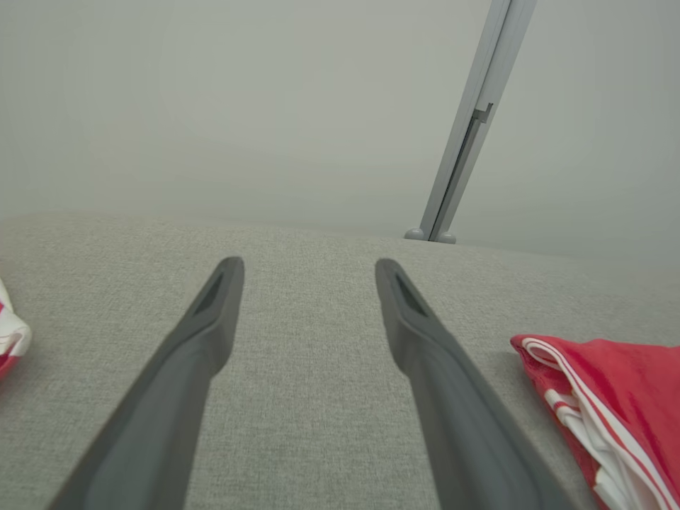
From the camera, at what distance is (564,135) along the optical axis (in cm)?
65.8

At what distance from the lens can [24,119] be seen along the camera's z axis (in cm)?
59.0

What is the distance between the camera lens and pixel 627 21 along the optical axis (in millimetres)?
557

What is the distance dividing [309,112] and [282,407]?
0.54 m

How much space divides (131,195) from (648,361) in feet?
2.61

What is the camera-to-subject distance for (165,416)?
6.1 cm

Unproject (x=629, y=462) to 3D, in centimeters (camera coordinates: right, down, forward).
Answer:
(14.7, 10.6, 18.0)

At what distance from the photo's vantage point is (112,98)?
0.58m

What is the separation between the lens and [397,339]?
83mm

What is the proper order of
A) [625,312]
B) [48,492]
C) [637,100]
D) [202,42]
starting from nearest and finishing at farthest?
[48,492], [625,312], [202,42], [637,100]

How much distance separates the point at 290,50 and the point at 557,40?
1.452 feet

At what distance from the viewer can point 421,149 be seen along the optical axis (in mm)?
660

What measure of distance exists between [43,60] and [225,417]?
710 millimetres

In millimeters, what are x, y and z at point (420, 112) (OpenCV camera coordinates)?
(144, -255, 625)

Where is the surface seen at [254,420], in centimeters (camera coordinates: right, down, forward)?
(-4.9, 9.4, 19.7)

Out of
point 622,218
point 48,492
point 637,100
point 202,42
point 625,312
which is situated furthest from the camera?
point 622,218

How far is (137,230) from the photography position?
0.36 m

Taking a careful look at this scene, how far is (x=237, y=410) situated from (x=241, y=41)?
57.3cm

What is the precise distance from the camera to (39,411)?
0.586 ft

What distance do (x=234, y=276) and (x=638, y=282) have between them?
1.660 feet

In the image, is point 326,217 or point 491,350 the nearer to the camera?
point 491,350

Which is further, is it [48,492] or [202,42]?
[202,42]

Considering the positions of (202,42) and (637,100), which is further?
(637,100)
